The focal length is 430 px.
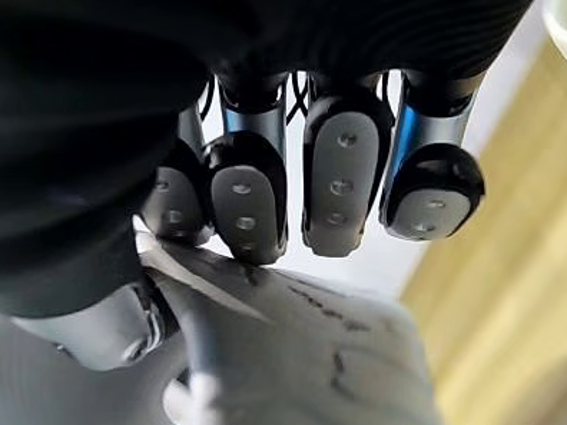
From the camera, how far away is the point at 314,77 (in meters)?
0.081

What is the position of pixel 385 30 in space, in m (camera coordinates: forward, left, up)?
(0.065, -0.015, 0.027)

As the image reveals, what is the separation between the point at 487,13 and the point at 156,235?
0.084m

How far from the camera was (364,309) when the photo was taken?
118 millimetres

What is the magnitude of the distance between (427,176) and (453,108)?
16mm

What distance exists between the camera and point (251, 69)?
0.261ft

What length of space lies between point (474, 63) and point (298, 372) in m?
0.070

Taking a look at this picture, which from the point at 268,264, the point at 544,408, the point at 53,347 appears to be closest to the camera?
the point at 53,347

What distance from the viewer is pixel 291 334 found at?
0.101 m

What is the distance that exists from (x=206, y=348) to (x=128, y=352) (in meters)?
0.017

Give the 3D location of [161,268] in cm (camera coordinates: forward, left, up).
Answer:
(10.0, 2.9, -1.3)

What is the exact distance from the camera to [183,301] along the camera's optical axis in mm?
95

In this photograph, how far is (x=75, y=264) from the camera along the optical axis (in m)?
0.066

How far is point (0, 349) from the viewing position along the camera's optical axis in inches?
3.57

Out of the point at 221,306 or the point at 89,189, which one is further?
the point at 221,306

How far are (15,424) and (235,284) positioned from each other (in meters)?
0.054

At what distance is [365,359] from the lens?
0.102 m

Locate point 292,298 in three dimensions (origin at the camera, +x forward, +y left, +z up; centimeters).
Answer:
(11.2, -0.2, -2.3)

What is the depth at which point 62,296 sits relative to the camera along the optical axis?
0.071 meters

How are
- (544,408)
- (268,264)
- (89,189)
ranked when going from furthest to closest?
(544,408) → (268,264) → (89,189)

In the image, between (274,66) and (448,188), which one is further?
(448,188)

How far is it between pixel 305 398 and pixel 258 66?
6.5cm

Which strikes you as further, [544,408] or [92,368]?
[544,408]
